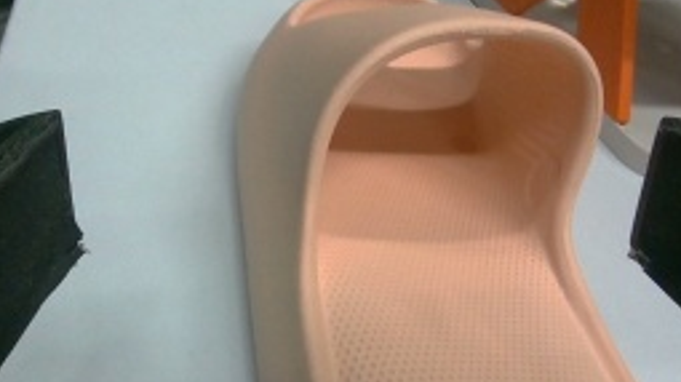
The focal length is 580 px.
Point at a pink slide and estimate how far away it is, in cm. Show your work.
Pixel: (428, 236)
Edges: (240, 233), (572, 203)
Span in the image = sqrt((572 - 240)^2 + (233 - 203)^2) = 333 px
Real span ≈ 11.2 cm
Depth = focal length * real span / span in the image = 580 * 11.2 / 333 = 19.5 cm
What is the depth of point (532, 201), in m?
0.203
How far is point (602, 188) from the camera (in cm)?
25.2
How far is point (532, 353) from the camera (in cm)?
17.5
